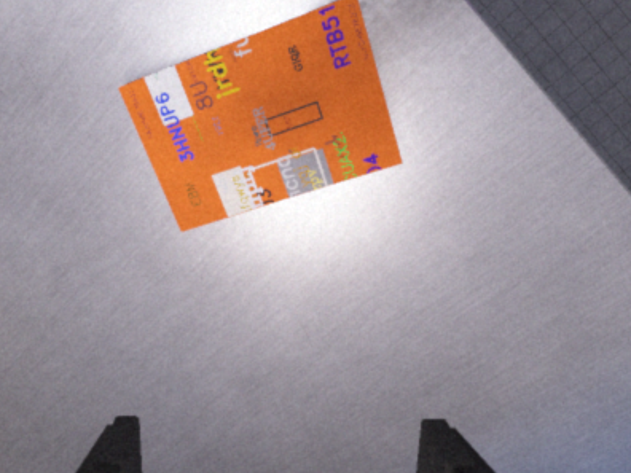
Prompt: At what distance from the camera does the surface at x=250, y=112 appear?
Options: 38.2 centimeters | 21.6 centimeters | 12.2 centimeters | 6.9 centimeters
Response: 38.2 centimeters

Prompt: Give the depth of the book seen at x=266, y=117 relative to the camera.
Options: 55.9 centimeters | 38.4 centimeters
Response: 38.4 centimeters

Prompt: Which is at a greater distance from the camera, the surface at x=464, y=230 or the surface at x=518, y=422?
Options: the surface at x=518, y=422 | the surface at x=464, y=230
Response: the surface at x=518, y=422

Prompt: Need the farther of the surface at x=540, y=309 and the surface at x=356, y=125 from the camera.
Options: the surface at x=540, y=309 | the surface at x=356, y=125
Response: the surface at x=540, y=309

Prompt: Q: distance between the surface at x=250, y=112 and the book seen at x=266, y=117 (cm)?
Response: 1.2 centimeters.

Prompt: Please report the distance between the lens and the surface at x=553, y=115.
Options: 67.7 centimeters | 41.5 centimeters | 110.5 centimeters
Response: 41.5 centimeters

Prompt: From the surface at x=518, y=422, how far is the surface at x=553, y=115?
Options: 6.3 centimeters | 13.3 centimeters | 3.0 centimeters | 28.3 centimeters
Response: 28.3 centimeters

